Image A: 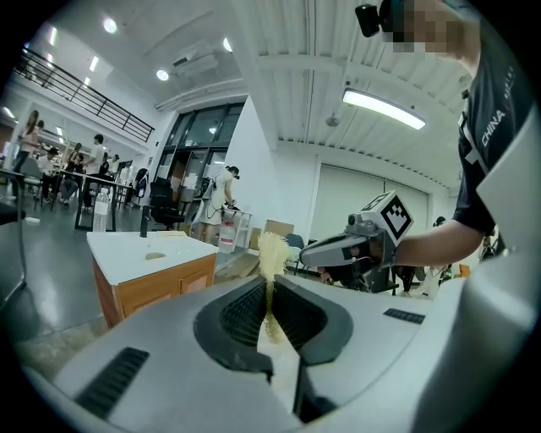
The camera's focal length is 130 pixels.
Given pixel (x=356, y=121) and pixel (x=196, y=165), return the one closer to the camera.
pixel (x=356, y=121)

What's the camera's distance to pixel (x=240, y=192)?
3.02m

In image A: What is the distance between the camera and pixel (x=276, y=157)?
2.92m

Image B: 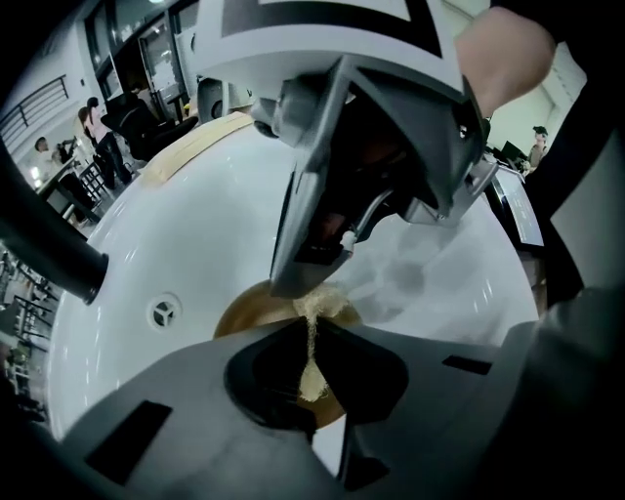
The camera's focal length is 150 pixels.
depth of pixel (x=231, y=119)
0.19m

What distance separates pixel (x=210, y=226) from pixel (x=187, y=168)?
0.09m

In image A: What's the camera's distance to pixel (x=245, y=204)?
2.98m

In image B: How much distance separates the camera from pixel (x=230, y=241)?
0.12m

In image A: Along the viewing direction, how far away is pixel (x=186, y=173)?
3.74m

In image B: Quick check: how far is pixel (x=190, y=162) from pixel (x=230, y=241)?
0.12m

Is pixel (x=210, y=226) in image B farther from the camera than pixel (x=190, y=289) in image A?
no

